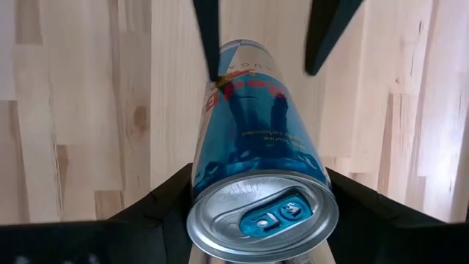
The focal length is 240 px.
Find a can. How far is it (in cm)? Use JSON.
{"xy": [262, 216], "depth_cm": 7.8}
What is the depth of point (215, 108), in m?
0.104
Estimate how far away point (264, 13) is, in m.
0.258
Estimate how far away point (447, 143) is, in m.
0.334
